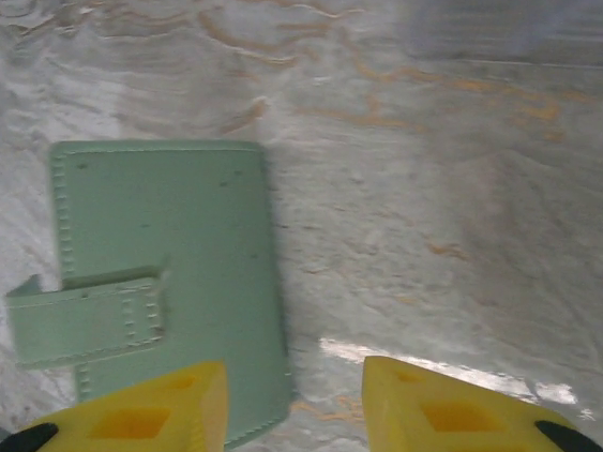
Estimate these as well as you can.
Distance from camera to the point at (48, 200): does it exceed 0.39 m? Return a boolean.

false

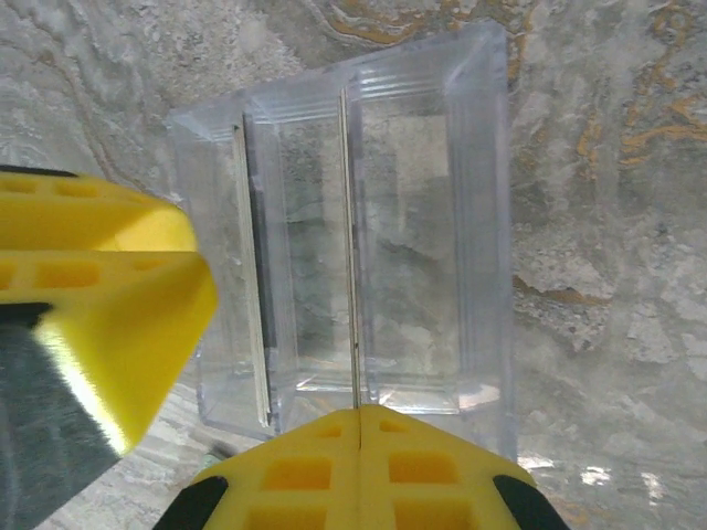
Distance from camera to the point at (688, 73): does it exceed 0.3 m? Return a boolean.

false

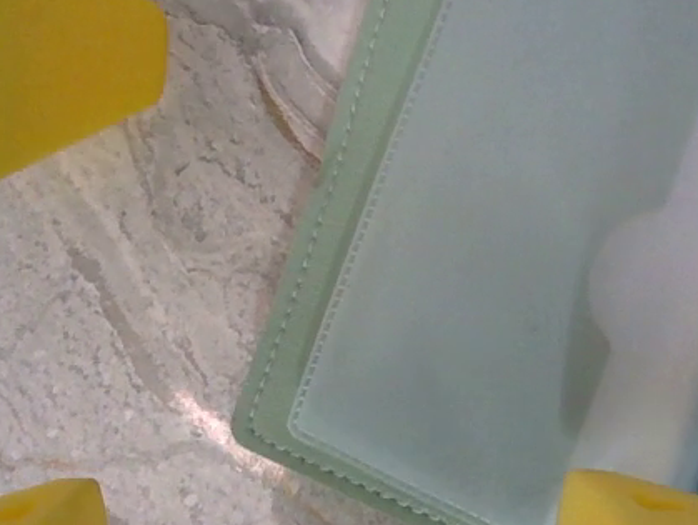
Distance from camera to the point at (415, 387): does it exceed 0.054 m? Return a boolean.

true

